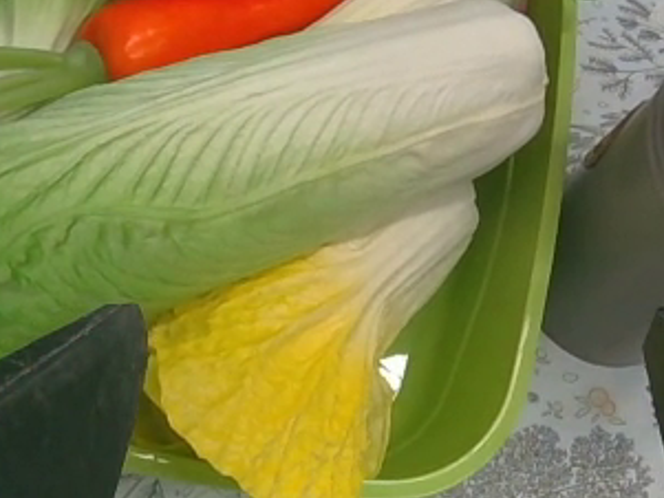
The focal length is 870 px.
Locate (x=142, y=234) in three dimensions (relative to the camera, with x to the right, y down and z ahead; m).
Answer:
(-0.058, -0.005, 0.272)

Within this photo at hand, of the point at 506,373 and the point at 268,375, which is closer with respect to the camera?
the point at 268,375

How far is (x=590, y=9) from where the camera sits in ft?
1.746

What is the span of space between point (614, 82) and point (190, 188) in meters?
0.334

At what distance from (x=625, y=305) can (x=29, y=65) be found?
0.888ft

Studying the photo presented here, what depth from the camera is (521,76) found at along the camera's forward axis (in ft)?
1.071

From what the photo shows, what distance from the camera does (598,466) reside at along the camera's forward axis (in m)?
0.430

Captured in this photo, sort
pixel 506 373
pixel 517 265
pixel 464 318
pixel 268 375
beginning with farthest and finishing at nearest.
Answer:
pixel 464 318 > pixel 517 265 > pixel 506 373 > pixel 268 375

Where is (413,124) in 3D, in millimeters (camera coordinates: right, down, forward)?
(29, -44, 305)

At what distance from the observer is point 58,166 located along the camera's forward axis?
0.867 ft

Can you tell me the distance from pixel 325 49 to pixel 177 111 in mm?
57

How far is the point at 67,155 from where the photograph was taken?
265 mm

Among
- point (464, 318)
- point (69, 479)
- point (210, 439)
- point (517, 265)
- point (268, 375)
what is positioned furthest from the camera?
point (464, 318)

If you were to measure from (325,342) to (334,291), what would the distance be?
0.022m

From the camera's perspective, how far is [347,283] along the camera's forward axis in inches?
12.87

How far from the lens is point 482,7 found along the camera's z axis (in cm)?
32.7

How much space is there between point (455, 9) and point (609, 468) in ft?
0.812

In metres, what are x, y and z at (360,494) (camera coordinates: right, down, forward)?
(0.011, 0.090, 0.321)

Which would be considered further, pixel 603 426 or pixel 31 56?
pixel 603 426

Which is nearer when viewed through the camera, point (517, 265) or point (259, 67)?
point (259, 67)

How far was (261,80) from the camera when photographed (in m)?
0.286

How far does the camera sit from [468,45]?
31.4cm

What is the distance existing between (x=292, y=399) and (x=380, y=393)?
57mm
